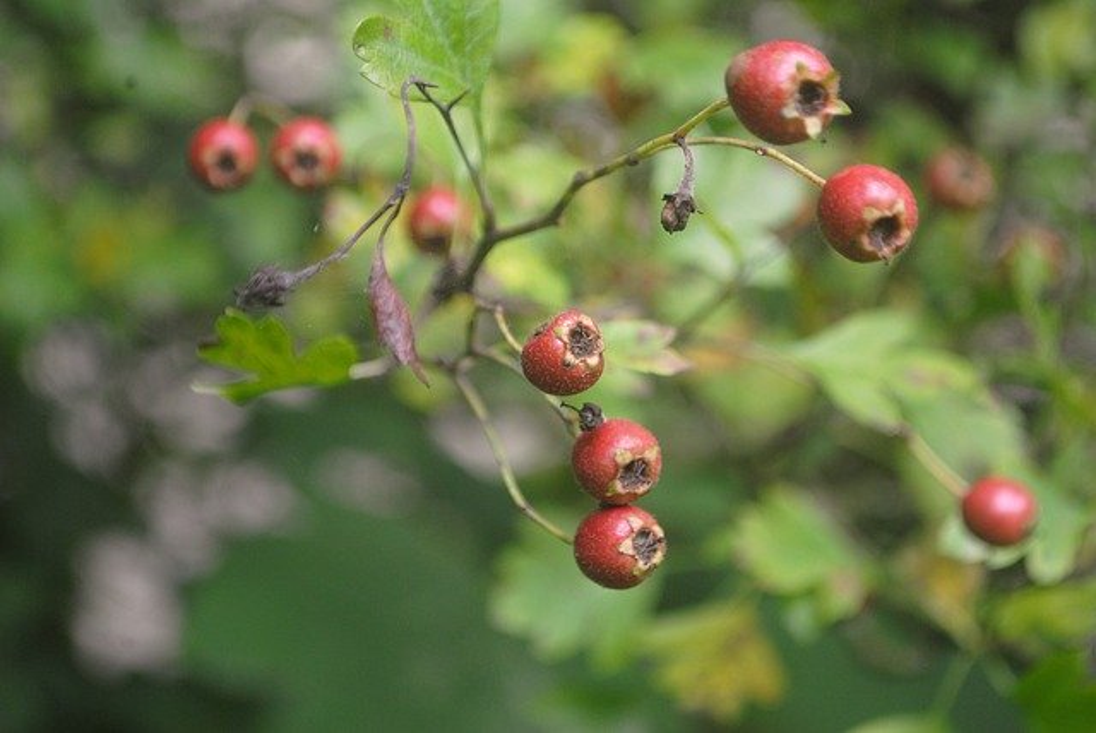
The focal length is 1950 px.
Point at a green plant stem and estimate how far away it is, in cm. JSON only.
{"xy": [502, 456], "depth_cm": 21.7}
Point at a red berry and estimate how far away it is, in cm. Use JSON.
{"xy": [783, 91], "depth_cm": 18.3}
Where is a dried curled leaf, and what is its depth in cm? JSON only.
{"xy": [393, 317], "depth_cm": 19.5}
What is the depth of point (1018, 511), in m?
0.238
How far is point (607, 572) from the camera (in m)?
0.194
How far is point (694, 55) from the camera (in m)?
0.303
